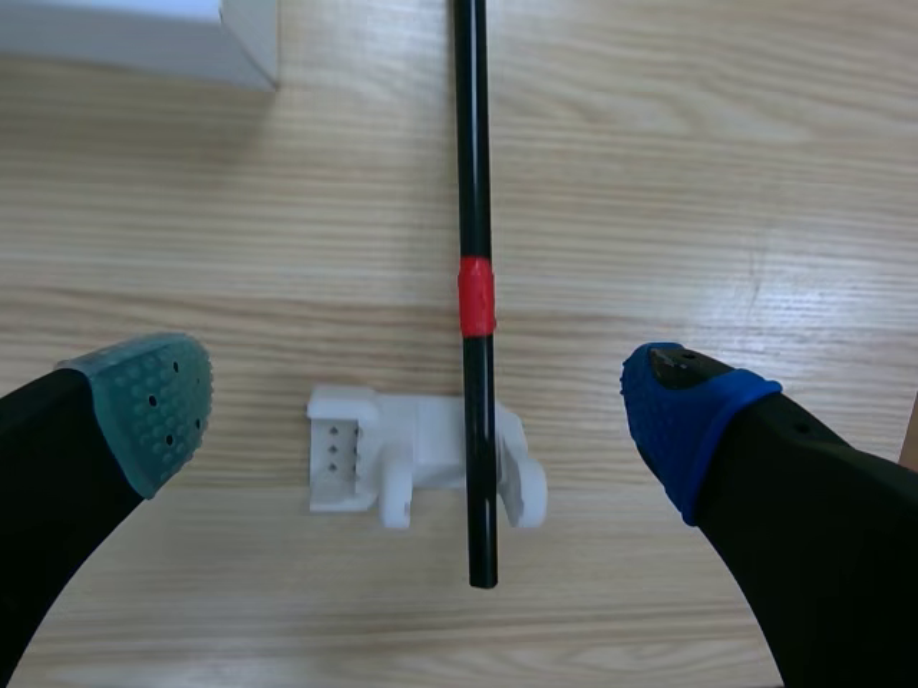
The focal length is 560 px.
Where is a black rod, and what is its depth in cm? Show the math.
Location: (472, 172)
Endpoints: (460, 294), (494, 293)
Span in pixels = sqrt((494 - 460)^2 + (294 - 293)^2) = 34 px
Actual span ≈ 1.3 cm
Depth = focal length * actual span / span in pixels = 560 * 1.3 / 34 = 21.4 cm
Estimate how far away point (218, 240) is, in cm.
21.6
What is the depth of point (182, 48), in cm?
15.6
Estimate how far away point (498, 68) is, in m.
0.215
